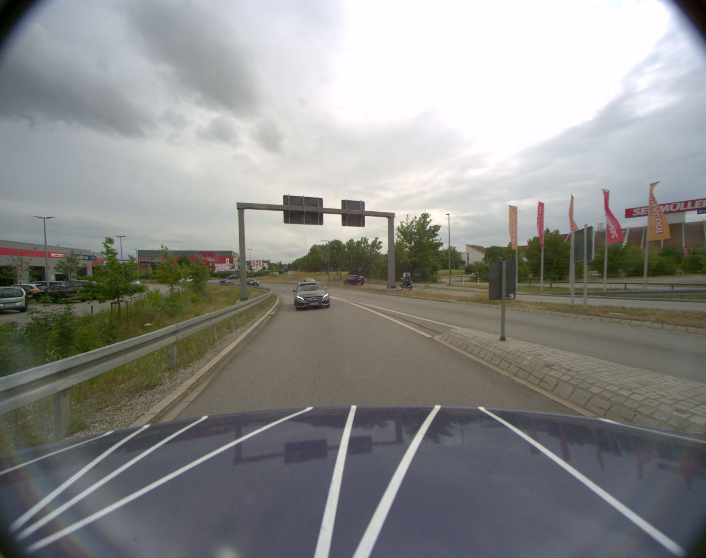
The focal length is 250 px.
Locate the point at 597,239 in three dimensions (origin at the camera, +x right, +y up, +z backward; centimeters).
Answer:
(739, 130, -755)

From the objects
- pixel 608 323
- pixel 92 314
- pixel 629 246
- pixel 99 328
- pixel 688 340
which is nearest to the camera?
pixel 688 340

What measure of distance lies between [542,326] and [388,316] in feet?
16.4

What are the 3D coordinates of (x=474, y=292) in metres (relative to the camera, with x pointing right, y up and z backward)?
(9.81, -0.89, -20.33)

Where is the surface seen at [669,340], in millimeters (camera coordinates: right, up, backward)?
(6930, -1290, -5451)

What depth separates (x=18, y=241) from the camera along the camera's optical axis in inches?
1415

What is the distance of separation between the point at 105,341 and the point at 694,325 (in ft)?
75.8

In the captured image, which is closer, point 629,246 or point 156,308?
point 156,308

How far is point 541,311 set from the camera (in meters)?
9.30

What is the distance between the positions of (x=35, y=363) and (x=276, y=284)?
4470 centimetres

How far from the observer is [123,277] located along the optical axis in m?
15.6

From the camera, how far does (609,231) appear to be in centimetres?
1918

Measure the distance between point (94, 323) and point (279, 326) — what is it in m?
11.0

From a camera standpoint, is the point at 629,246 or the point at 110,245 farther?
the point at 629,246

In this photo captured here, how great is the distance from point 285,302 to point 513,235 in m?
21.4

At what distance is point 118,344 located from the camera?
46.6 ft

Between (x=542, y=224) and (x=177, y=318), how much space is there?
33626 mm

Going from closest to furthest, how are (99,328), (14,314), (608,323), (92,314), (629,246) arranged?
(608,323) → (99,328) → (92,314) → (14,314) → (629,246)

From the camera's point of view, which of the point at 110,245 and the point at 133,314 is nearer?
the point at 110,245

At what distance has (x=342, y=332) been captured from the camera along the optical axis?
772 cm

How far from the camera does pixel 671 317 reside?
7281 mm

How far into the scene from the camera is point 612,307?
34.0 feet

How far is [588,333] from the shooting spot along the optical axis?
6355 millimetres
